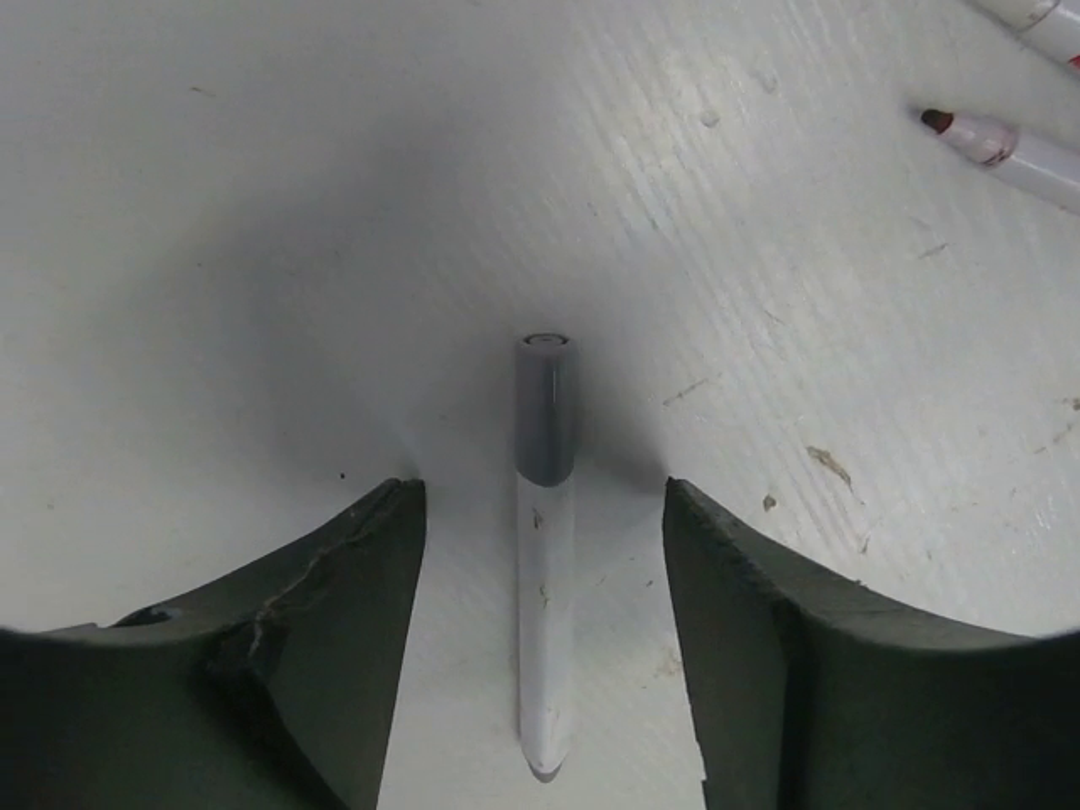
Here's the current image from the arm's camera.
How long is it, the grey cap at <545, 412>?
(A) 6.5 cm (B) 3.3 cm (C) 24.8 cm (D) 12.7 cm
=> B
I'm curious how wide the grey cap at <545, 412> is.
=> 1.3 cm
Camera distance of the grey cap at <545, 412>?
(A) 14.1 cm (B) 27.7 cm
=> A
